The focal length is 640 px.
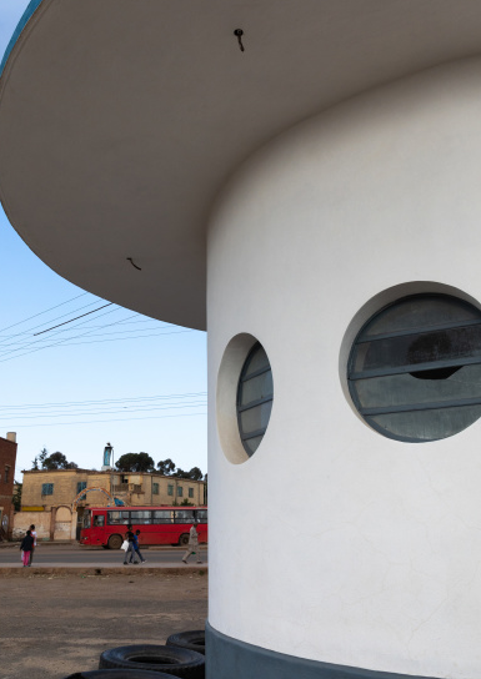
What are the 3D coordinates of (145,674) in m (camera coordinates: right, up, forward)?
(-0.94, -3.31, 6.37)

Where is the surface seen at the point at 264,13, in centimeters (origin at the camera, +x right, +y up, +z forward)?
(17, 229, 447)

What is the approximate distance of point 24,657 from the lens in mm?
9244

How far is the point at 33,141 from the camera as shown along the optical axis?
599 centimetres

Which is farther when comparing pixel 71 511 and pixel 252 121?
pixel 71 511

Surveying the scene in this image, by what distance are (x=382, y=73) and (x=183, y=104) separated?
66.1 inches

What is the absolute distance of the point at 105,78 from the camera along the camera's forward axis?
5.13 m

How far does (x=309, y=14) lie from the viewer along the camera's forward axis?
4.49 metres

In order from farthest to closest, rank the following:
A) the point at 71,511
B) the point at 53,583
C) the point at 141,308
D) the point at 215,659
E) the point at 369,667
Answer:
the point at 71,511 → the point at 53,583 → the point at 141,308 → the point at 215,659 → the point at 369,667

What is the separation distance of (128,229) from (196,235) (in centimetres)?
85

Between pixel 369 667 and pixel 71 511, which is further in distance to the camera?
pixel 71 511

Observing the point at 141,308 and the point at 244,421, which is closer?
the point at 244,421

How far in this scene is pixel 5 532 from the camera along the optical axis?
49.0 m

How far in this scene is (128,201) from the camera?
7.17 meters

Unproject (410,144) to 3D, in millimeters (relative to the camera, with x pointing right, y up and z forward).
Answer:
(1308, 1507, 4947)

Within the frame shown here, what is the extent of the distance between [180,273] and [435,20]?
549 centimetres

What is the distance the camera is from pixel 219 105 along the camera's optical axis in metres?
5.52

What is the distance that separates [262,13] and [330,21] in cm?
50

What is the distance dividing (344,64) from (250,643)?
470 cm

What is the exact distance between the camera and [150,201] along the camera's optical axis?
719 cm

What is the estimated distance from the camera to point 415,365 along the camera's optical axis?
15.6 ft

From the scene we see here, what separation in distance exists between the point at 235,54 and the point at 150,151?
1.59 m

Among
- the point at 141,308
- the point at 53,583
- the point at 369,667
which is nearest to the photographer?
the point at 369,667
